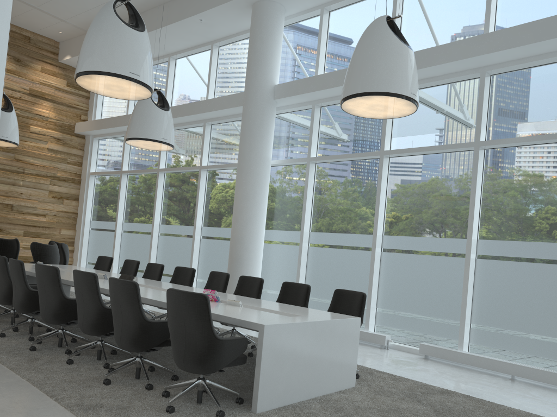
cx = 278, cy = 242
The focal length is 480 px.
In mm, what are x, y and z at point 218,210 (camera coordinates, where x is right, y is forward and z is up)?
(-1363, 10940, 702)

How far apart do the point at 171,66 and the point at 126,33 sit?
7343 mm

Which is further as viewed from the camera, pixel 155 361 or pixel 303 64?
pixel 303 64

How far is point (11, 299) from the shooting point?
6.40 meters

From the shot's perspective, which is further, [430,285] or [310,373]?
[430,285]

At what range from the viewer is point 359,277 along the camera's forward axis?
27.4ft

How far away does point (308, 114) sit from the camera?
943cm

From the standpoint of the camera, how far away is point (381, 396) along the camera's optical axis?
4.79 meters

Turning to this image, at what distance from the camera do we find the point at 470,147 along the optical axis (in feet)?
22.9

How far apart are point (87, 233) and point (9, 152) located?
2939mm

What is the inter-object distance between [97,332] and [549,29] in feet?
21.1

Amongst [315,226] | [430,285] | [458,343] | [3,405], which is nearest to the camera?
[3,405]

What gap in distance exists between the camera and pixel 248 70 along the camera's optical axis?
9.34m

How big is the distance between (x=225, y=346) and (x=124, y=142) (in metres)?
10.7

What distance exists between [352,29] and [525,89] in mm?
3509

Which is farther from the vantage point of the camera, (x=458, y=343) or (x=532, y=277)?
(x=458, y=343)

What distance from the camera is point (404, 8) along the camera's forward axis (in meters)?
8.16

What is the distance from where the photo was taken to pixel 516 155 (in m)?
6.69

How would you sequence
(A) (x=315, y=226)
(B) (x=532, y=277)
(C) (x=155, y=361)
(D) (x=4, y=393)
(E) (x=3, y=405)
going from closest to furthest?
(E) (x=3, y=405) → (D) (x=4, y=393) → (C) (x=155, y=361) → (B) (x=532, y=277) → (A) (x=315, y=226)

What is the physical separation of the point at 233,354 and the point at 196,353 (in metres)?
0.30

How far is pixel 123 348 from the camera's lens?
445 centimetres

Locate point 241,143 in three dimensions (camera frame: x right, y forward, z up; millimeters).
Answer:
(-708, 9296, 1907)

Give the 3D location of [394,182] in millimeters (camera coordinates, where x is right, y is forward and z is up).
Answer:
(1923, 8025, 995)
